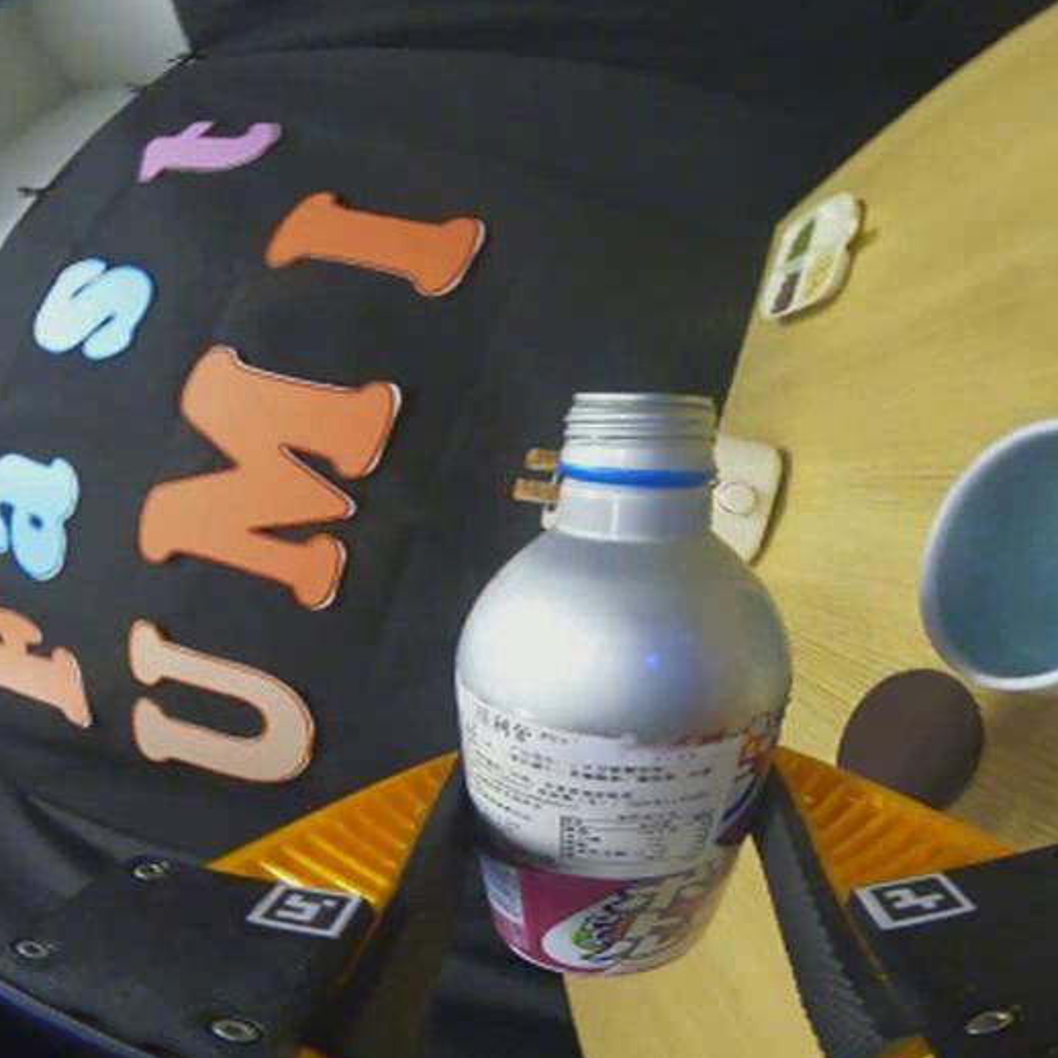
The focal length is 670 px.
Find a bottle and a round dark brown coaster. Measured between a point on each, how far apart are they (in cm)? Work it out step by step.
Bottle: pixel (621, 654), depth ≈ 10.0 cm
Round dark brown coaster: pixel (911, 730), depth ≈ 26.9 cm
Gap in the image plane ≈ 16.8 cm
Depth gap = 26.9 − 10.0 = 16.9 cm
Distance = √(gap in the image plane² + depth gap²) = √(16.8² + 16.9²) = 23.8 cm
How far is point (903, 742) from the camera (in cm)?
27.1
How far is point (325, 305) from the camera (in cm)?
75.7
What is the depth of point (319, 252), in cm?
74.2
